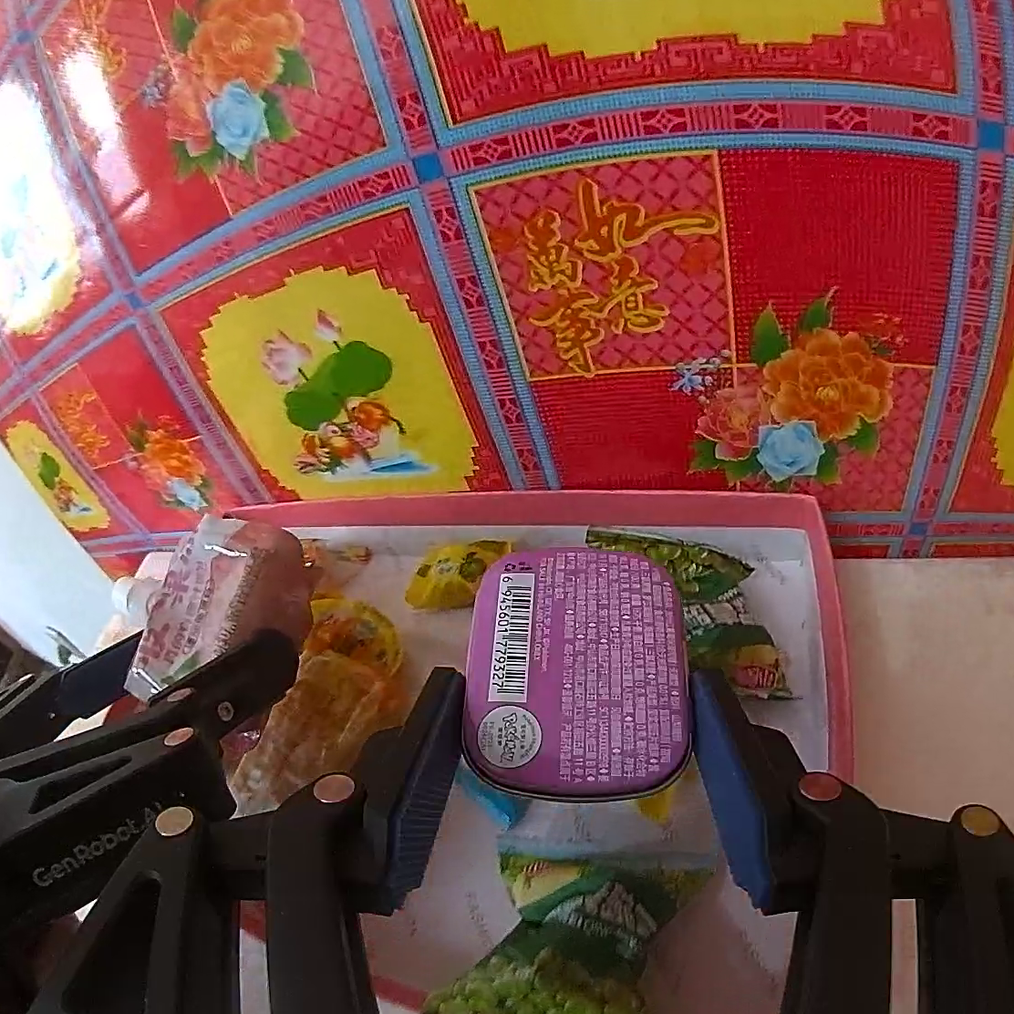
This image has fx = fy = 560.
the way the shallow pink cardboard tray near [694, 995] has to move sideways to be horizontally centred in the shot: left.
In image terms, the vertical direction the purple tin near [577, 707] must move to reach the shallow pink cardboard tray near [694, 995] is down.
